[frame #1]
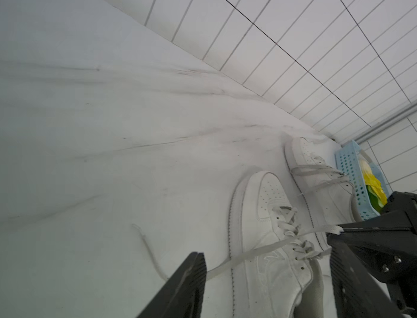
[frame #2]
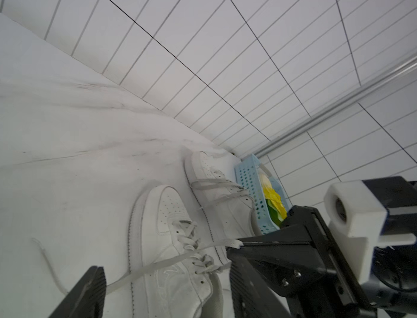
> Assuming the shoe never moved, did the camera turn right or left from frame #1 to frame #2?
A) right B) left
A)
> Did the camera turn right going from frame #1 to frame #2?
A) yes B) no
A)
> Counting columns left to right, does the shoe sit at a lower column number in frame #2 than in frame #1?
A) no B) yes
B)
